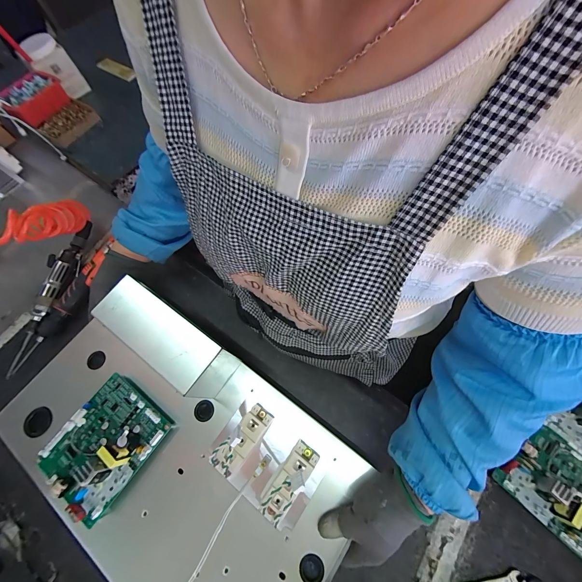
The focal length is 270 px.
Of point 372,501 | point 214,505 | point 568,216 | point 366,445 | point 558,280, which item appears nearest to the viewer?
point 568,216

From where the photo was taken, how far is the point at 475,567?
1.253 feet

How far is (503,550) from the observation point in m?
0.39

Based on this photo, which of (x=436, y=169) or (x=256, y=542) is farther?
(x=256, y=542)

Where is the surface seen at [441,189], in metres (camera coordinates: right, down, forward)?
(0.080, -0.053, 0.145)

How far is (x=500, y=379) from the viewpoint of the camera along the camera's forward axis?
0.26 m

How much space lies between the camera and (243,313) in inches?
16.98

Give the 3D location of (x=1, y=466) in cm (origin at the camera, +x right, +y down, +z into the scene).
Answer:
(-51.9, 31.4, 49.1)

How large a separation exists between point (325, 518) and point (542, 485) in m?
0.33

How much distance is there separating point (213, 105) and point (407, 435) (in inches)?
15.33

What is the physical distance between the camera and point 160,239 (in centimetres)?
47.7

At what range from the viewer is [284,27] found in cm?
15.0

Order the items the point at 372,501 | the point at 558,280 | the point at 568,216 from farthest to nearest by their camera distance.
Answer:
the point at 372,501
the point at 558,280
the point at 568,216

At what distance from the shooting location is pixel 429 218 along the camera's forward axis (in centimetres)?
15.3

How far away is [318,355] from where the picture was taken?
394 millimetres

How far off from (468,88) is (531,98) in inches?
0.99

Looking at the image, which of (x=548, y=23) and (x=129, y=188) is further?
(x=129, y=188)

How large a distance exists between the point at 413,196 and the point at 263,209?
0.11 m

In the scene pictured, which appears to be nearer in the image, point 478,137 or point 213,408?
point 478,137

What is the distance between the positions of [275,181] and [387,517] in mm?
372

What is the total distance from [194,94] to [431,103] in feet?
0.55

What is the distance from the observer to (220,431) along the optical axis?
413 millimetres

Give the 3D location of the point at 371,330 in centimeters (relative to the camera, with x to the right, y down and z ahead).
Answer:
(6.4, 3.1, 21.9)
